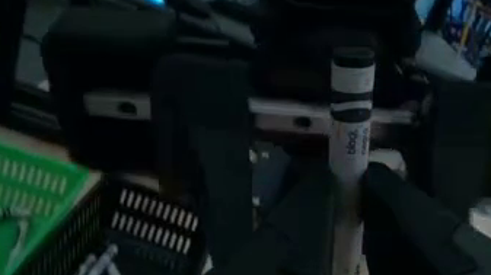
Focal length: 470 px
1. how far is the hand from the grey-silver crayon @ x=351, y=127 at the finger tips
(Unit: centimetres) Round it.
2 cm
